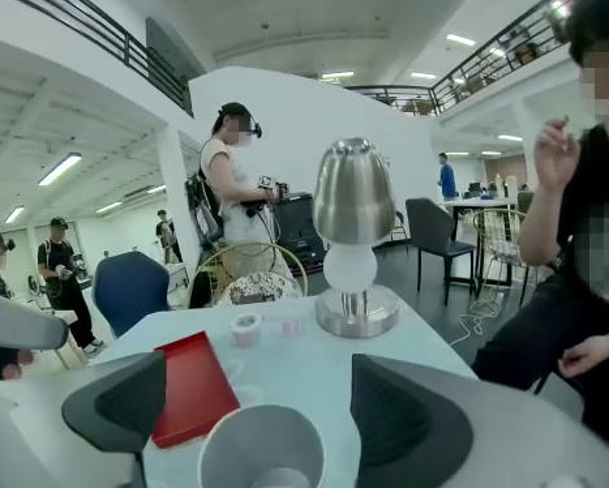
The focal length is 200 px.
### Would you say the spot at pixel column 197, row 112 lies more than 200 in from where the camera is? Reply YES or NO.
NO

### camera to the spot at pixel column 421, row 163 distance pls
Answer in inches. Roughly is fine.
120 in.

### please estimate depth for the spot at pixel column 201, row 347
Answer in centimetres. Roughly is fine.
The depth is 27 cm.

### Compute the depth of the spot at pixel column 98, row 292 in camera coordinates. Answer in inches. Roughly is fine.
Roughly 23 in from the viewpoint.

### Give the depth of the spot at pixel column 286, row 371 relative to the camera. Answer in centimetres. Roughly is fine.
The depth is 23 cm.

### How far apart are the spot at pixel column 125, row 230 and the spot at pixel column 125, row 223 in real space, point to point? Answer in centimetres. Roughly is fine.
I'd say 17 cm.

